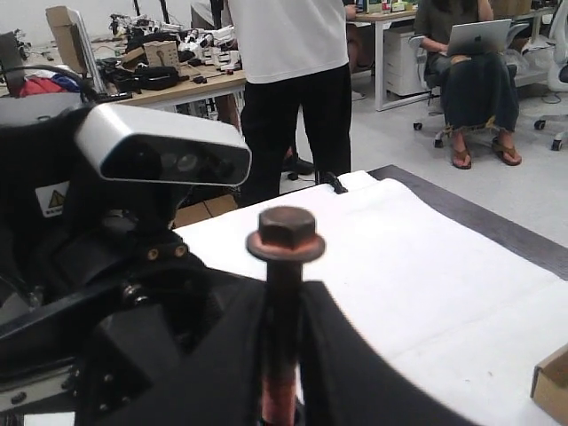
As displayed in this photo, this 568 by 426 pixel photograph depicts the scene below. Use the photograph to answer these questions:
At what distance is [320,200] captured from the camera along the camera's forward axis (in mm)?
772

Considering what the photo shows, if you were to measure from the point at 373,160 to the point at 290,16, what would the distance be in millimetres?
1537

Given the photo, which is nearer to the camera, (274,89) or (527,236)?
(527,236)

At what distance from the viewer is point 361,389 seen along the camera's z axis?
70 mm

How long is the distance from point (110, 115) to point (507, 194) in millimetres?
2294

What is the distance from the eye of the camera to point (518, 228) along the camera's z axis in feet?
2.055

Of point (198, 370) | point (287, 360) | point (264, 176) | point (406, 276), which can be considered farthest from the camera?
point (264, 176)

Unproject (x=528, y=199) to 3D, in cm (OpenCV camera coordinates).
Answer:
(116.1, 2.7, 209.6)

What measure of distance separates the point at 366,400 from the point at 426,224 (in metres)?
0.631

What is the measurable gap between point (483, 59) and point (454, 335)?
2160 millimetres

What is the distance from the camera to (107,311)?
0.560 feet

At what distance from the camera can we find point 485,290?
0.521 m

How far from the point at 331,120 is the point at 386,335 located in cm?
114.2

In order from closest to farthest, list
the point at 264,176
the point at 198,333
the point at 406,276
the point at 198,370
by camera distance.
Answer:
the point at 198,370 < the point at 198,333 < the point at 406,276 < the point at 264,176

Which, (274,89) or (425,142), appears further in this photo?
(425,142)

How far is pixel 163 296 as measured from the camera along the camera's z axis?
0.183 metres

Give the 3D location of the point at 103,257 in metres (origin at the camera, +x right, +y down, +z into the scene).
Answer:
(-0.077, 0.027, 0.187)

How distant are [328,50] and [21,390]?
1.376 meters

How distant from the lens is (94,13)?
3.604 m

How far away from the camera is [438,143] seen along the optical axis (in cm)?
279.1

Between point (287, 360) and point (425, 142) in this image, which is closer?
point (287, 360)

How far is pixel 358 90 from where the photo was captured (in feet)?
13.423

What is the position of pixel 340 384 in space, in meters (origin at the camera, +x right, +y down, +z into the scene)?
(0.009, 0.031, 0.072)
